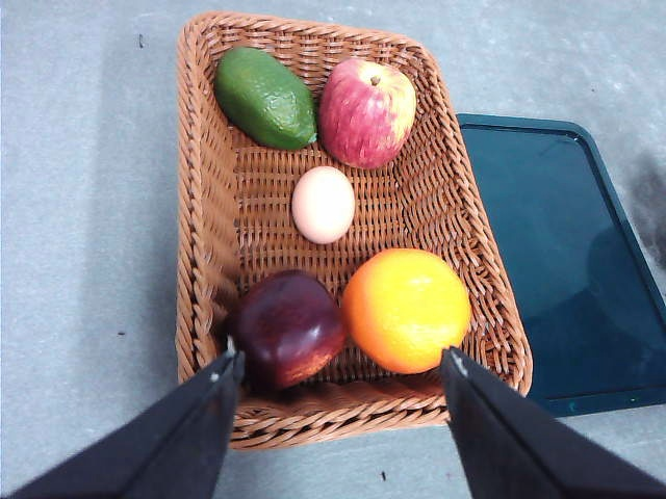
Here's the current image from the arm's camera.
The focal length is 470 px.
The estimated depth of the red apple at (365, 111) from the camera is 31.9 cm.
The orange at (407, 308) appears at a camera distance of 26.5 cm.
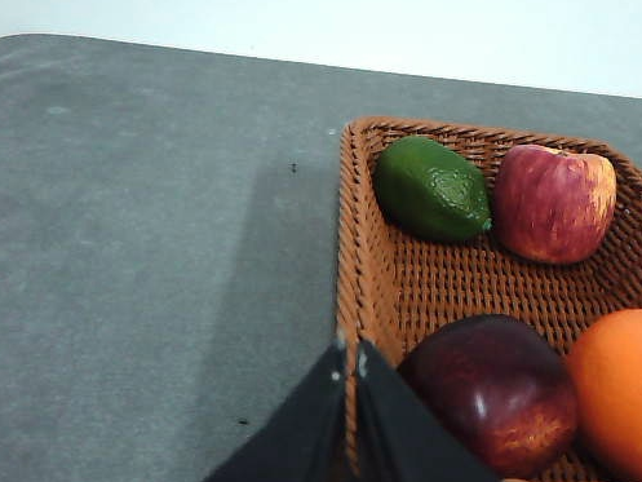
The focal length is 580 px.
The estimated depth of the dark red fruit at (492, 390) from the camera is 19.8 cm.
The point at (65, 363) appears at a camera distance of 28.4 cm.
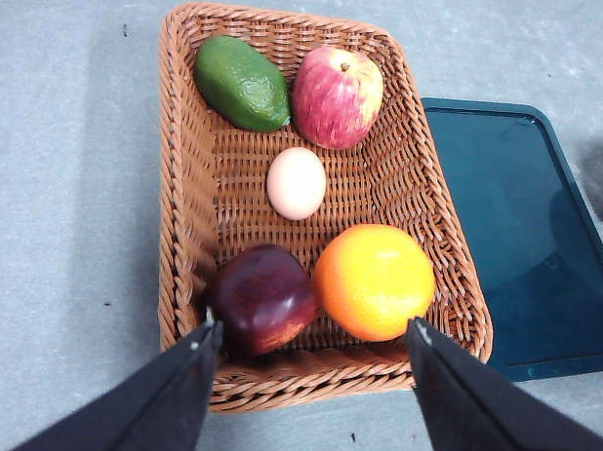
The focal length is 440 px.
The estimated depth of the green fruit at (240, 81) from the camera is 32.5 cm.
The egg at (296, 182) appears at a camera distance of 31.0 cm.
